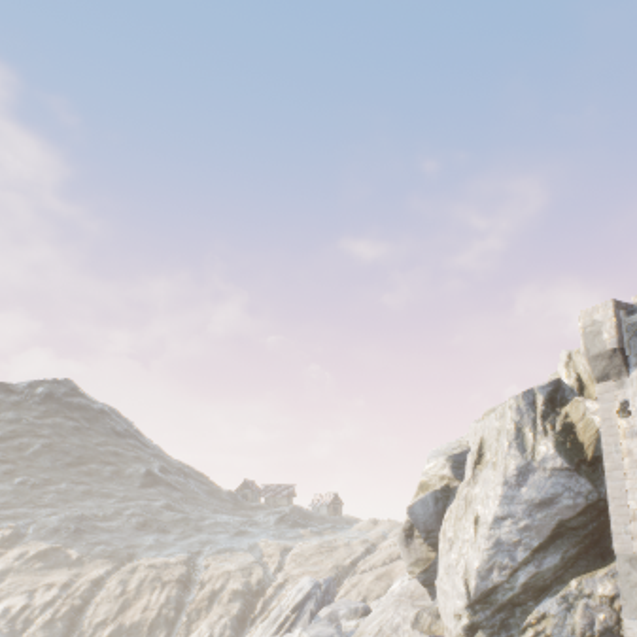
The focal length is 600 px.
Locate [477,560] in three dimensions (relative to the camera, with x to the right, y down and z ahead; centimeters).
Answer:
(722, 1103, 2555)

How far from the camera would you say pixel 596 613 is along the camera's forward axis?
22.0m

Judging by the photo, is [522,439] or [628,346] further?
[522,439]

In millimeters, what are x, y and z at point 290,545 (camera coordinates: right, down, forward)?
(-3577, 29911, 75172)

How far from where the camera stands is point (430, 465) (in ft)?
118

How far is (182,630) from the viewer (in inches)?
2054

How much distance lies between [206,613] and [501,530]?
39.4 meters

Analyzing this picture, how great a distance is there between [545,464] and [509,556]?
4362 millimetres

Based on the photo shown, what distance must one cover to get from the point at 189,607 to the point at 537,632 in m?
42.0

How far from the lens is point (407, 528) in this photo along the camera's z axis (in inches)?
1473

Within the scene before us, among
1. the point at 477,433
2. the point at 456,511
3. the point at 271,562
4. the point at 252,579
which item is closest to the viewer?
the point at 456,511

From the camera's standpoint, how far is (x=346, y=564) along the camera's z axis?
6345cm

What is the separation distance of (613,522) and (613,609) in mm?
3864

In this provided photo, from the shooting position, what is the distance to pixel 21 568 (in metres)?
65.3

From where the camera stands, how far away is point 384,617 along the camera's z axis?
112ft

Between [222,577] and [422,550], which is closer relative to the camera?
[422,550]

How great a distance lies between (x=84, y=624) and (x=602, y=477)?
164ft

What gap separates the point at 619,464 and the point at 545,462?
4162mm

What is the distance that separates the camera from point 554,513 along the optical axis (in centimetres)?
2427

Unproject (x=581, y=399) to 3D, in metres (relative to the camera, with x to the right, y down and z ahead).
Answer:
(11.91, 3.82, 26.43)

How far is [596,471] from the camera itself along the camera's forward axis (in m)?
24.1

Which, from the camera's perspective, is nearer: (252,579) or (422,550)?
(422,550)

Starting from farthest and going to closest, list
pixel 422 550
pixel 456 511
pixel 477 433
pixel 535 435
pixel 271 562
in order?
pixel 271 562 → pixel 422 550 → pixel 477 433 → pixel 456 511 → pixel 535 435
